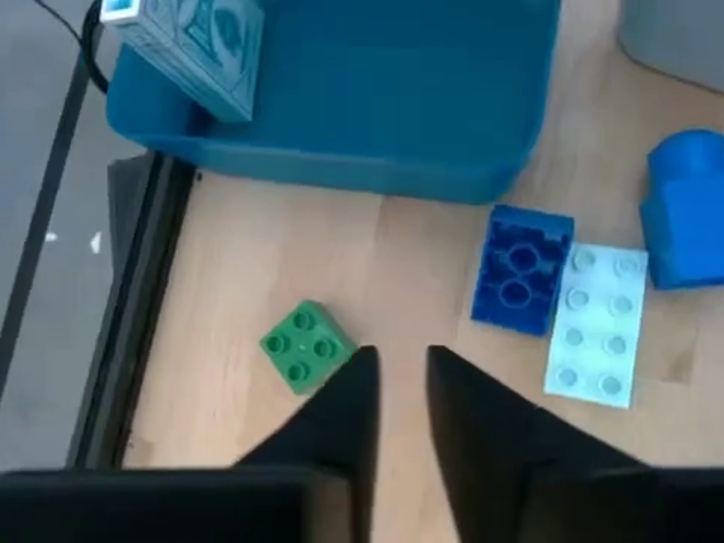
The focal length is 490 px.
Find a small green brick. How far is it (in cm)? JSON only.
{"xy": [308, 346], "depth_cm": 22.1}
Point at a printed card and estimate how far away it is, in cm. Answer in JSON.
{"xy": [187, 49], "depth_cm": 21.4}
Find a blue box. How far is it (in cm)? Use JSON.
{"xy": [364, 91], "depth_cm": 25.5}
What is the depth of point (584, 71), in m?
0.225
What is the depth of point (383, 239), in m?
0.240
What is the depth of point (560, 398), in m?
0.206
